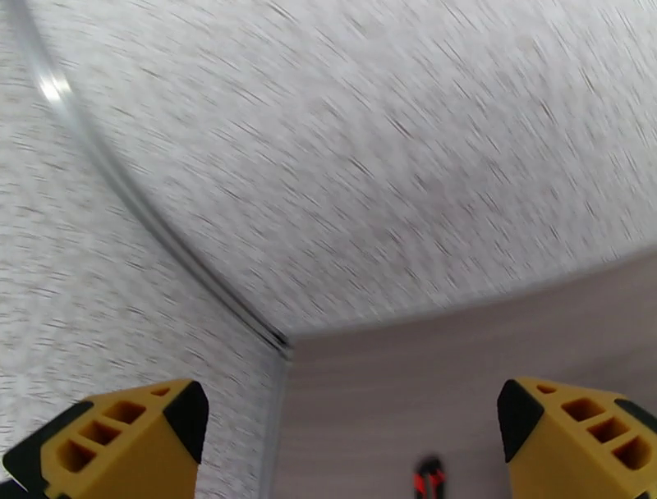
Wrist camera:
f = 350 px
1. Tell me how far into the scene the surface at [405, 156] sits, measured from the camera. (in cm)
40.5 centimeters
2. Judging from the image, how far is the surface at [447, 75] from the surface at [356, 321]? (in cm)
46.4 centimeters
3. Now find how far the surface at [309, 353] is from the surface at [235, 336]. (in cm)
14.4 centimeters
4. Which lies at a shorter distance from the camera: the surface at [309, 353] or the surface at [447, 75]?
the surface at [447, 75]
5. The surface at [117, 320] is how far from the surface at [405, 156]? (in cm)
43.9 centimeters
